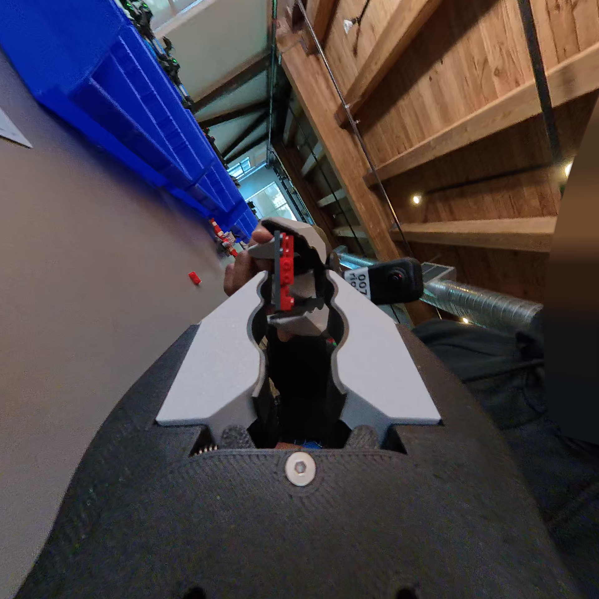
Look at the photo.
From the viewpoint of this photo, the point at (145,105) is 0.41 m away.
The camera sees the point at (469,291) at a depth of 2.97 m.
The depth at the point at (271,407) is 0.28 m.
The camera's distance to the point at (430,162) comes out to 3.56 m.
